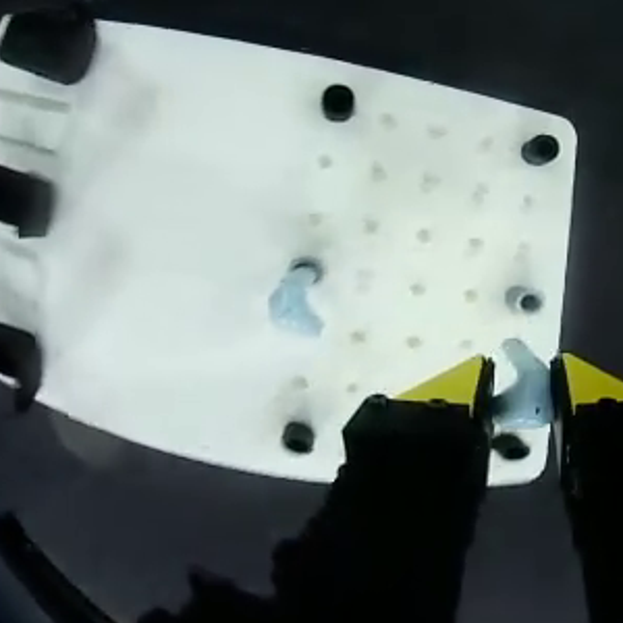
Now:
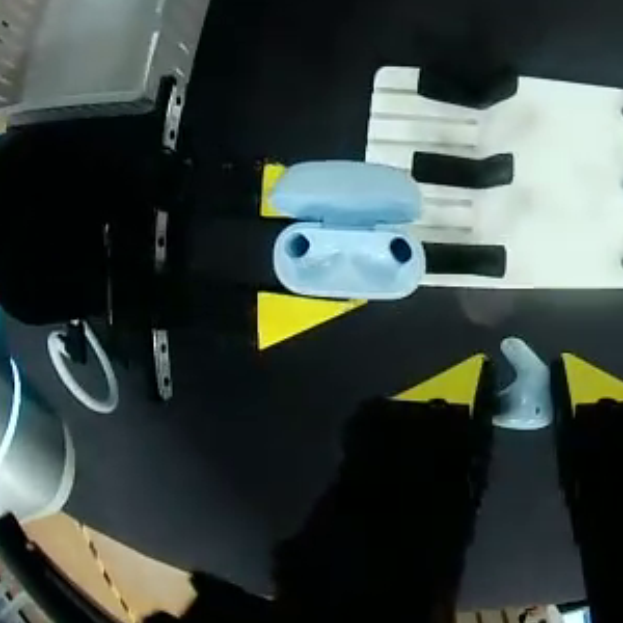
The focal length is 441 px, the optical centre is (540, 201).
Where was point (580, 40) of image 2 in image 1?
out of view
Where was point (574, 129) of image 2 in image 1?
[210, 135]
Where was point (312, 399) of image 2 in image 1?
out of view
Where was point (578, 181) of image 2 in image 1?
[196, 249]
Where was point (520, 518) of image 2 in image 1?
out of view
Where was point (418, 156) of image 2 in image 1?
out of view
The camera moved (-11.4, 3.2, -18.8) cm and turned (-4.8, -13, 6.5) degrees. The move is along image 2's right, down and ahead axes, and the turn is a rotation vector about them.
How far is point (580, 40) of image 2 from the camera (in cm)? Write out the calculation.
Same point in image 1: out of view, so can't triangulate
Depth by eye ≈ 34.8 cm
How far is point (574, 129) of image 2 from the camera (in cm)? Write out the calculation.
Same point in image 1: (210, 135)
Lens distortion: too large to triangulate
Depth by eye ≈ 33.1 cm
